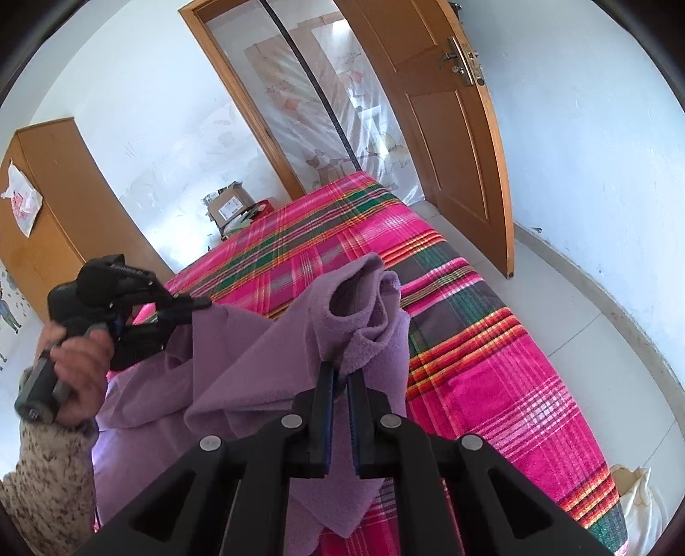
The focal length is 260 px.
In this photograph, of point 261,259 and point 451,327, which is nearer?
point 451,327

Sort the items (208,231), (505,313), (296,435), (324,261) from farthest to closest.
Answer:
(208,231) > (324,261) > (505,313) > (296,435)

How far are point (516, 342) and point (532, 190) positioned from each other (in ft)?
3.748

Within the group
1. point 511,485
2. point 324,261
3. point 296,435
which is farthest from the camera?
point 324,261

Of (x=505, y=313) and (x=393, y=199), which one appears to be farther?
(x=393, y=199)

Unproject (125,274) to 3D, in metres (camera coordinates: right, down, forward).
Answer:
(-0.191, -0.023, 0.177)

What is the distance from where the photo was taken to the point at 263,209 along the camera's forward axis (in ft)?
4.116

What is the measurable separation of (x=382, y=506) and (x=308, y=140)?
5.865 ft

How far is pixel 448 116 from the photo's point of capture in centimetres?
81.5

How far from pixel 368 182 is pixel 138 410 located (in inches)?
22.39

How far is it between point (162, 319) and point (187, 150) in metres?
1.392

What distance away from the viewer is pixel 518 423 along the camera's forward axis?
0.391 ft

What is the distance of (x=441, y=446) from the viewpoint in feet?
0.221

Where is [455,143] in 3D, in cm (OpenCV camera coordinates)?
(49.7, -67.5, 90.2)

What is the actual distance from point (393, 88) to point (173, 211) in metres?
1.509

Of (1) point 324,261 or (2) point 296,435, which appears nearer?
(2) point 296,435

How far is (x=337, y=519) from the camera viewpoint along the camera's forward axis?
0.113 m

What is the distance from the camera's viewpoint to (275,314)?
30.5 cm

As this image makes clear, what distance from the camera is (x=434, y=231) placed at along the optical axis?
0.951ft

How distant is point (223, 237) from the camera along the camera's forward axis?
1.301m

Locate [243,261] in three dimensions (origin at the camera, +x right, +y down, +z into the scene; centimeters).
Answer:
(-18.5, -7.5, 48.3)

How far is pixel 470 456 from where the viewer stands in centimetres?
5.7

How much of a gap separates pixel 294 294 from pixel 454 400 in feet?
0.727
